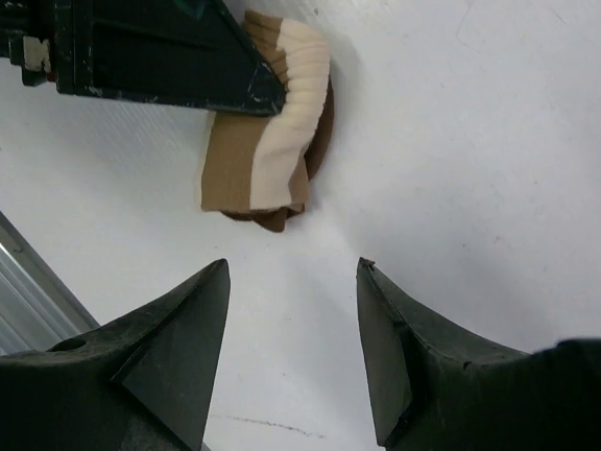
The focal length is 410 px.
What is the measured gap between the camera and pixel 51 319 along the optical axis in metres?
0.289

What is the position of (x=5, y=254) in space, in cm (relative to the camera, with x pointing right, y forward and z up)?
(-20.0, 27.9, -1.9)

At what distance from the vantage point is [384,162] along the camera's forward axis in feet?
0.700

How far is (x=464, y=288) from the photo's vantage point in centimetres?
22.8

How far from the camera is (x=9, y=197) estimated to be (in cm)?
26.5

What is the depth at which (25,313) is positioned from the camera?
29.2 cm

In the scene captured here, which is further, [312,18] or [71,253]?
[71,253]

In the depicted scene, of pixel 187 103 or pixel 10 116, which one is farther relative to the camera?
pixel 10 116

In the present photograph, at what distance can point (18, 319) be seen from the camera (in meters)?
0.295

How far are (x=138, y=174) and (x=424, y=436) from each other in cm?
22.0

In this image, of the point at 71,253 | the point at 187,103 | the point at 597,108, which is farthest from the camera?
the point at 71,253

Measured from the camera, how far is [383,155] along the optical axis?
0.697 feet

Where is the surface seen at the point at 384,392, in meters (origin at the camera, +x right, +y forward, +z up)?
(0.019, 0.095, -0.039)

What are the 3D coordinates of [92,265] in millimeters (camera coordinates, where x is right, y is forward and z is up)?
(-136, 269, -26)

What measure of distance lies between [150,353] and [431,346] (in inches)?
2.04

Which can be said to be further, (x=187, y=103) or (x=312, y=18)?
(x=312, y=18)

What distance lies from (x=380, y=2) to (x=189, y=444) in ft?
0.633

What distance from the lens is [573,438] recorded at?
3.3 centimetres

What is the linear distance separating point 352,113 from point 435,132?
0.141 feet

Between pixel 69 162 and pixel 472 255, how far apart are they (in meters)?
0.241

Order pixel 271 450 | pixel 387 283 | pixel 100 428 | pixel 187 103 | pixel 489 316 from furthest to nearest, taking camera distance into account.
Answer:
1. pixel 271 450
2. pixel 489 316
3. pixel 187 103
4. pixel 387 283
5. pixel 100 428

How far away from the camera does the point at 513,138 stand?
0.198 meters
